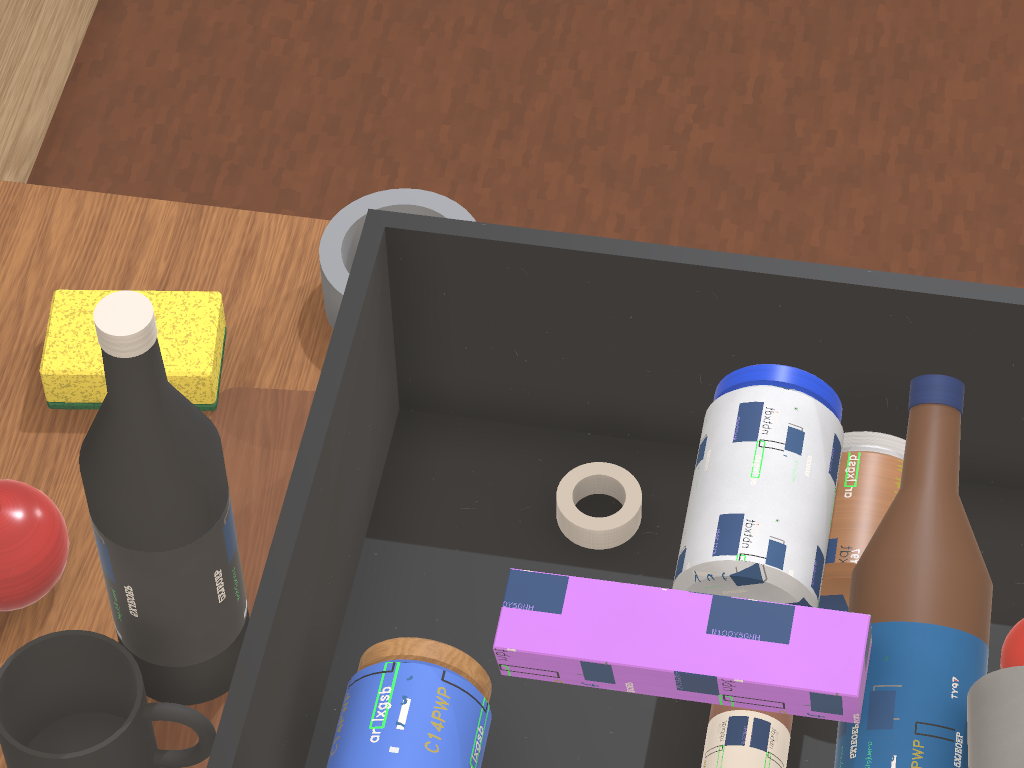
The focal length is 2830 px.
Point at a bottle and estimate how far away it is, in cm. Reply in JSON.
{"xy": [921, 602], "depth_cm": 148.7}
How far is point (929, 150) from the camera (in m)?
3.054
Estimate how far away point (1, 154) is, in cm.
294.7
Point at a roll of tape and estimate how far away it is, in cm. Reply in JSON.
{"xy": [596, 527], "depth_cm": 167.0}
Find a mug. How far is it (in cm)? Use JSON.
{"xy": [86, 708], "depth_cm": 161.3}
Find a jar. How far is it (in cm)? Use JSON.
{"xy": [413, 708], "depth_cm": 151.9}
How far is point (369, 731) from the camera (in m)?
1.514
